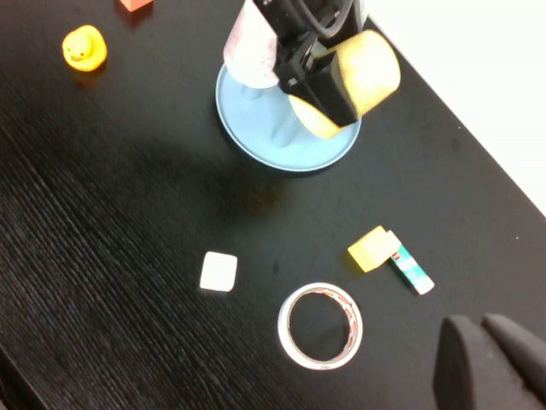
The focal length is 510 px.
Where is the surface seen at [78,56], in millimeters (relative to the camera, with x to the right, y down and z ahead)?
(-215, -178, 597)

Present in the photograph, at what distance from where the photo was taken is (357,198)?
654 mm

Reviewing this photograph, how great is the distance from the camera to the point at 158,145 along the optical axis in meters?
0.61

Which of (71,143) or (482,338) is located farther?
(71,143)

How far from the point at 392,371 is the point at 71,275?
0.37 meters

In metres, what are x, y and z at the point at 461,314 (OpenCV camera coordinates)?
(0.241, 0.127, 0.641)

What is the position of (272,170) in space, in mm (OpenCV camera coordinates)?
(8, -51, 634)

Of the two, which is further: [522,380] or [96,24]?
[96,24]

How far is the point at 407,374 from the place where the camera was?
1.965 ft

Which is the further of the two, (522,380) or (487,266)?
(487,266)

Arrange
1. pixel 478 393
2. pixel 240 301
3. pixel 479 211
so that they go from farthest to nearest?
1. pixel 479 211
2. pixel 240 301
3. pixel 478 393

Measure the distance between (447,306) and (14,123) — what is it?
548 mm

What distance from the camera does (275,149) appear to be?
0.64m

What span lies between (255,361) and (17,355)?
23.7 cm

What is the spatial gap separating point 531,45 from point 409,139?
17.9cm

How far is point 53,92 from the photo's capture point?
1.955 ft

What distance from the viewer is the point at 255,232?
60.4 centimetres

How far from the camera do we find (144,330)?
1.772 ft

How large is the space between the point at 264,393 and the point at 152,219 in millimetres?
225

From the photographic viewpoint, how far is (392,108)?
713 mm

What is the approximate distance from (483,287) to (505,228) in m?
0.09

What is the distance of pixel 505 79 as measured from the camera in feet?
2.18

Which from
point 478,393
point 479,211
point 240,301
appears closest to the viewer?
point 478,393
